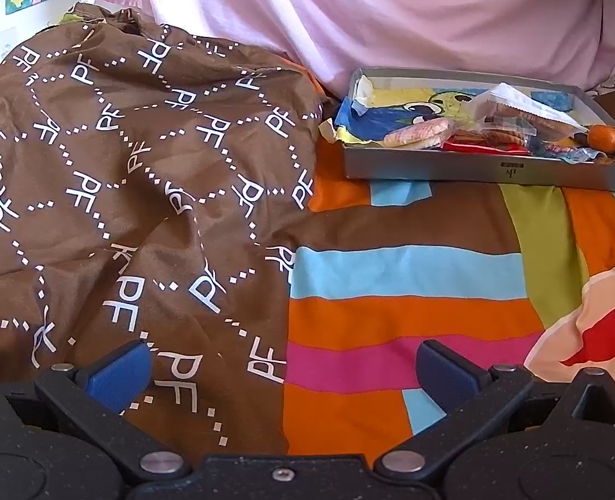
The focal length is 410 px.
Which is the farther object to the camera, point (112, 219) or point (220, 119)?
point (220, 119)

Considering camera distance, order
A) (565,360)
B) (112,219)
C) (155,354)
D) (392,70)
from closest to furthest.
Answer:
(155,354) < (565,360) < (112,219) < (392,70)

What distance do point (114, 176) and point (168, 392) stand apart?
8.33 inches

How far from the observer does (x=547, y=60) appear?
0.512 metres

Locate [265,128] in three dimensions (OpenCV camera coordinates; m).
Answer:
(-0.038, -0.112, 0.368)

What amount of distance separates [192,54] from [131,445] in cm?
36.0

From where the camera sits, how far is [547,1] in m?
0.483

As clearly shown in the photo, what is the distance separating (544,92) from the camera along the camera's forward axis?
512 mm

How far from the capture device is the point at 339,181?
1.368 feet

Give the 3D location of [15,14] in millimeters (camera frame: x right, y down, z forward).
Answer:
(-567, -466, 559)

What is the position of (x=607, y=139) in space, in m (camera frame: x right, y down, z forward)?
(0.304, -0.109, 0.323)

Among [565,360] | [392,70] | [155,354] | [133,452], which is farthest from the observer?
[392,70]

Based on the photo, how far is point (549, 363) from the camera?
24.0 cm

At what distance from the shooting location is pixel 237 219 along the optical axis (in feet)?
1.030

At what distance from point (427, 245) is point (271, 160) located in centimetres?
15.4

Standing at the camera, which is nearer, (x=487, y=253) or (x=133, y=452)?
(x=133, y=452)

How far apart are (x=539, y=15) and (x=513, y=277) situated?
472 millimetres

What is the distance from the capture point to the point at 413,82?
549 mm

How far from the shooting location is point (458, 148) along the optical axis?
34.7 cm

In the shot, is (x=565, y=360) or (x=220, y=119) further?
(x=220, y=119)

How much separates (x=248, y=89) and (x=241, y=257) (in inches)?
7.52

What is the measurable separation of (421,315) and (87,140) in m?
0.317

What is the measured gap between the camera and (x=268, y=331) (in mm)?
256
